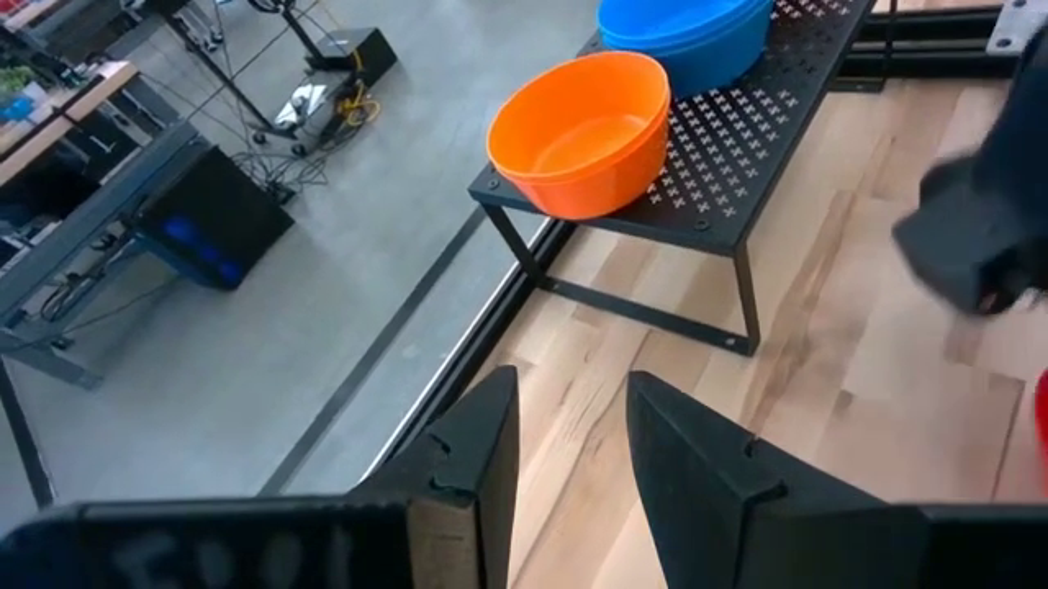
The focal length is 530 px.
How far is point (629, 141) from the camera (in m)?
0.294
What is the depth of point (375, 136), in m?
2.726
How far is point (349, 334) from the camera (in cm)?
191.1
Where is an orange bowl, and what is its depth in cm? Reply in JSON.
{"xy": [580, 128], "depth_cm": 38.6}
